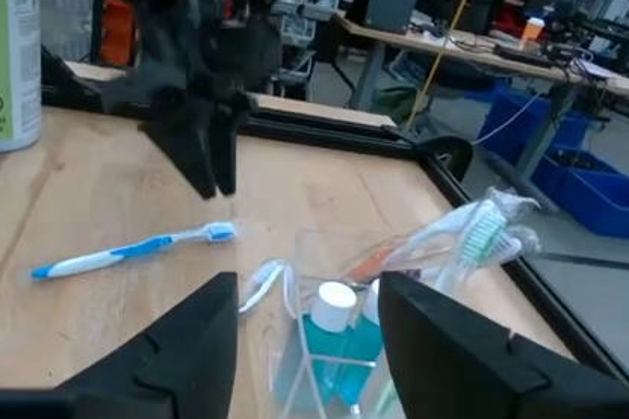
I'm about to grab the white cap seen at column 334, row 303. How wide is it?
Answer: Approximately 2.1 cm
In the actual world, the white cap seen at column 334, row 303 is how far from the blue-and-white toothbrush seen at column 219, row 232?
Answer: Approximately 20.7 cm
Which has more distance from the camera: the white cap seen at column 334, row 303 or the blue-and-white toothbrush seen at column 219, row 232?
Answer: The blue-and-white toothbrush
